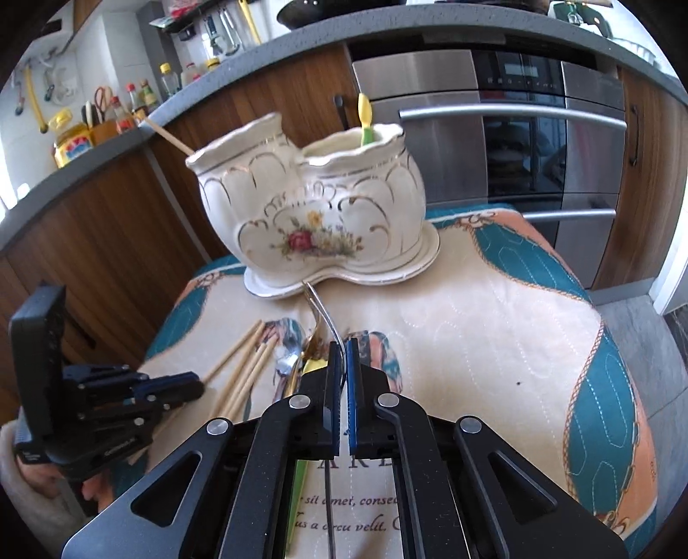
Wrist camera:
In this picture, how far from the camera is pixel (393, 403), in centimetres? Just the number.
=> 7.8
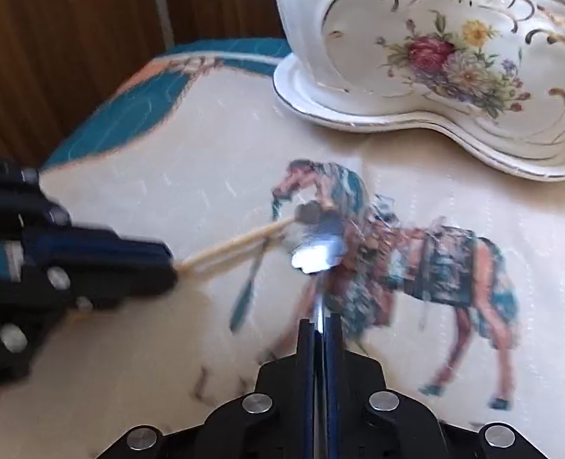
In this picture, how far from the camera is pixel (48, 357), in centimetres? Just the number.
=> 13.4
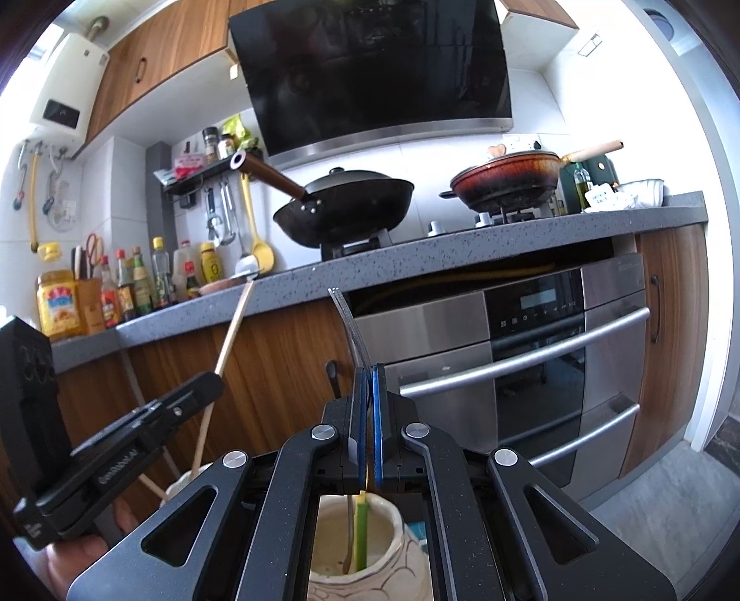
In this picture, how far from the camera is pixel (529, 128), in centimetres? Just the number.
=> 85.9
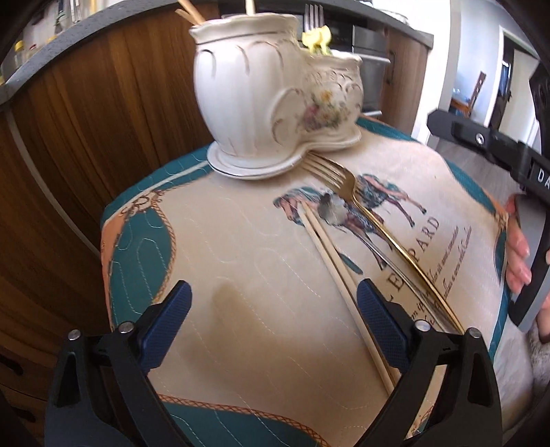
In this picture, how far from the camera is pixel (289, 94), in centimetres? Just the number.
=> 13.6
